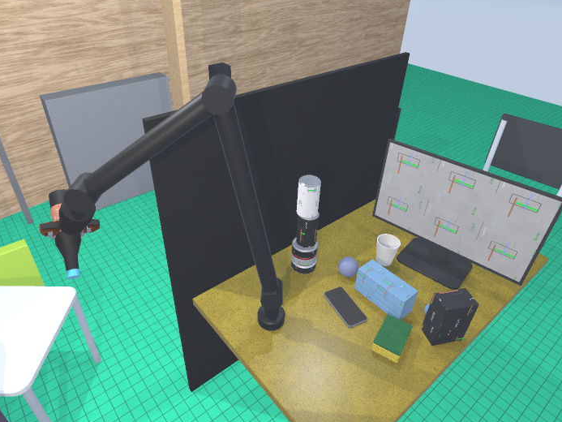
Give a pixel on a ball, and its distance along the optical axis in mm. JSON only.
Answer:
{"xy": [348, 267], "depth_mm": 1307}

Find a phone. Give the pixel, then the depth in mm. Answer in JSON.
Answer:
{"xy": [345, 307], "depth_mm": 1234}

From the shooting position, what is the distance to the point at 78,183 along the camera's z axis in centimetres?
81.2

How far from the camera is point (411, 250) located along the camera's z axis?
1.455 meters

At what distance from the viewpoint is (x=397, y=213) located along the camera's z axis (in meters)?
1.425

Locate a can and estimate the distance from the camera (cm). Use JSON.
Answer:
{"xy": [308, 196], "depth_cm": 117.3}

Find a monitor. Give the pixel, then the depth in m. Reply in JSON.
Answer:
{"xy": [461, 216], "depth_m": 1.268}

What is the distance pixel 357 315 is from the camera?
1210 millimetres

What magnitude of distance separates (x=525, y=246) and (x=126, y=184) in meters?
2.432

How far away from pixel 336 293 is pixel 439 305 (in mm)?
315

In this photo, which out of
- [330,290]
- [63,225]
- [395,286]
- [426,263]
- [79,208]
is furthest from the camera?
[426,263]

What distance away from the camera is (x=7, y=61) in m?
2.251

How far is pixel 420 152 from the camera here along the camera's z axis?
126.4 centimetres

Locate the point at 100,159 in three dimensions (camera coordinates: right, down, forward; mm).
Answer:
(-1183, -339, 2564)

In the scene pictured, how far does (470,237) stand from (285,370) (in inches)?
28.19

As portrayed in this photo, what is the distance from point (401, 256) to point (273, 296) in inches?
22.32

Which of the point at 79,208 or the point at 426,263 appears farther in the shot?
the point at 426,263

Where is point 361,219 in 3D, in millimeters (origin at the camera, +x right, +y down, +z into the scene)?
(323, 33, 1610)

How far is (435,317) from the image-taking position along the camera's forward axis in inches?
43.71

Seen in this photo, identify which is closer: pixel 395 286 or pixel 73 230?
pixel 73 230

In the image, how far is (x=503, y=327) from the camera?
206.6 cm
